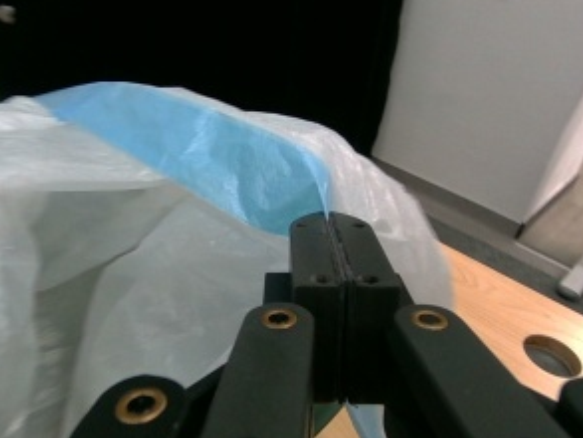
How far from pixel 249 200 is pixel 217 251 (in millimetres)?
24

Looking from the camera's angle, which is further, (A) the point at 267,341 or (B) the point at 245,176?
(B) the point at 245,176

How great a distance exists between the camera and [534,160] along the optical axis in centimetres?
162.0

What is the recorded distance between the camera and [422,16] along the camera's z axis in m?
1.696

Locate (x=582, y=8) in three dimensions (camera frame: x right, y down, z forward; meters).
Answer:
(0.920, -0.665, 1.373)

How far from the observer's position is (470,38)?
5.284 feet

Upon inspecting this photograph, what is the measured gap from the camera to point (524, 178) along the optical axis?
1.667 metres

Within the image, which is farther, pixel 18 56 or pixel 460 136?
pixel 460 136

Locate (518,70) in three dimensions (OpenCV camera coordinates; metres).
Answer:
(0.809, -0.529, 1.546)

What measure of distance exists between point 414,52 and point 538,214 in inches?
34.89

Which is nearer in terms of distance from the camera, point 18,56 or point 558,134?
point 18,56

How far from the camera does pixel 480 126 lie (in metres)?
1.704

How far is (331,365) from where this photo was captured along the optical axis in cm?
8.1

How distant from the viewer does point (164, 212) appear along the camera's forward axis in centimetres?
16.9

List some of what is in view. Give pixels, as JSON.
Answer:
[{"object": "bag", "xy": [116, 216]}]

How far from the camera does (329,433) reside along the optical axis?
1.006ft

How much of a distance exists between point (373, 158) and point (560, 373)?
1761 millimetres

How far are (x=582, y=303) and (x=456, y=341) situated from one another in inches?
67.14
